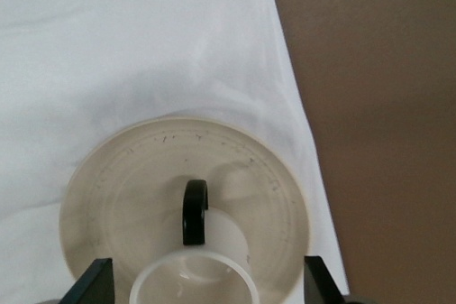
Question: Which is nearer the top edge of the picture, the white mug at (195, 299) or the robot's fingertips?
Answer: The robot's fingertips.

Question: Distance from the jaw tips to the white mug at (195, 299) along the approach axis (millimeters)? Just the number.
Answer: 146

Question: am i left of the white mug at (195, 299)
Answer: No.

